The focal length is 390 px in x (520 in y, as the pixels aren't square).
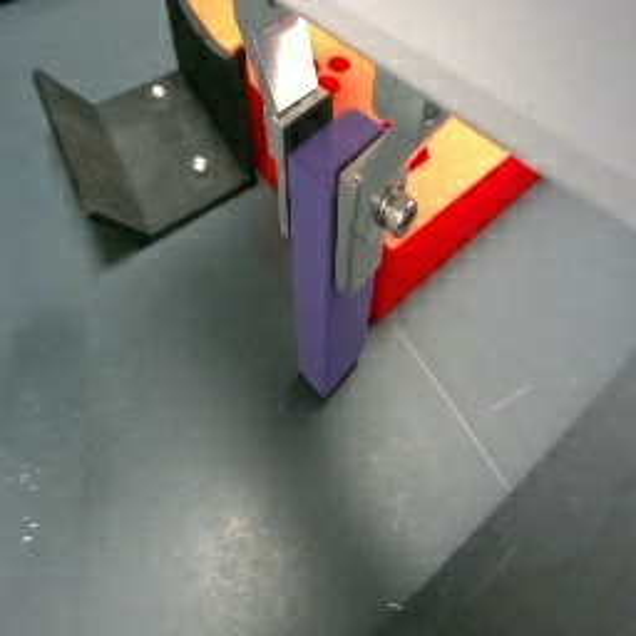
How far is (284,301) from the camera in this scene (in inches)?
9.09

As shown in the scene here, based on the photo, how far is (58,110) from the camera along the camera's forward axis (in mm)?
248

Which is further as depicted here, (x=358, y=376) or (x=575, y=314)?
(x=575, y=314)

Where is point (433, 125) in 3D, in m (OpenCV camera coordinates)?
(0.032, -0.038, 0.101)

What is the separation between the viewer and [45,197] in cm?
26.2

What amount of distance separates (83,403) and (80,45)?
0.270 metres

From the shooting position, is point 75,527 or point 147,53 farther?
point 147,53

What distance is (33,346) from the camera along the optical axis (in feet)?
0.701

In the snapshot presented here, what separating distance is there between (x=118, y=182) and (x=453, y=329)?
221mm

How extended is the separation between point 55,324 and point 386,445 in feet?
0.627

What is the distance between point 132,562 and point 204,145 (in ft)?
0.673

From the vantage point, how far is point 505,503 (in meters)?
0.176

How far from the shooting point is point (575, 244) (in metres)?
0.257

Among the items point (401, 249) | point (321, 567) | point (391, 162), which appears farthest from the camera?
point (401, 249)

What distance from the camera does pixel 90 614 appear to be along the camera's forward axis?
0.530ft

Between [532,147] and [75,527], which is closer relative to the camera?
[532,147]

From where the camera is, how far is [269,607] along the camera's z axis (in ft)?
0.540

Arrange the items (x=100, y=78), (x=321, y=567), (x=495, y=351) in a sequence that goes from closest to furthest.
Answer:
1. (x=321, y=567)
2. (x=495, y=351)
3. (x=100, y=78)

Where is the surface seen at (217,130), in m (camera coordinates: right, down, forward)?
(-0.069, -0.104, 0.284)

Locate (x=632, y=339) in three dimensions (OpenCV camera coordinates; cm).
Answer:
(19.0, 0.9, 22.7)

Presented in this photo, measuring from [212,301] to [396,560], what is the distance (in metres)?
0.143

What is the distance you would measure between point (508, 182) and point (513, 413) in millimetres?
110

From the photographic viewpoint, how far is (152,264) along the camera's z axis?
24.0 centimetres
